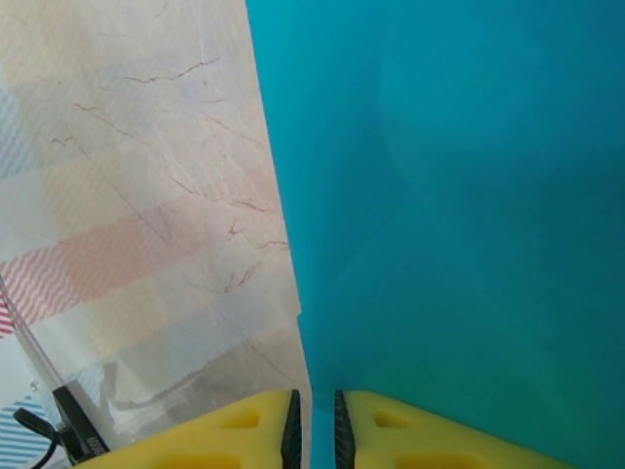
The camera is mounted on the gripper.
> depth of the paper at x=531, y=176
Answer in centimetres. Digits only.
5.3
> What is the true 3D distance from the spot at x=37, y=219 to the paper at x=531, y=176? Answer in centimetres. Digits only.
26.8
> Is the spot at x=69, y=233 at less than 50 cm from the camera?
yes
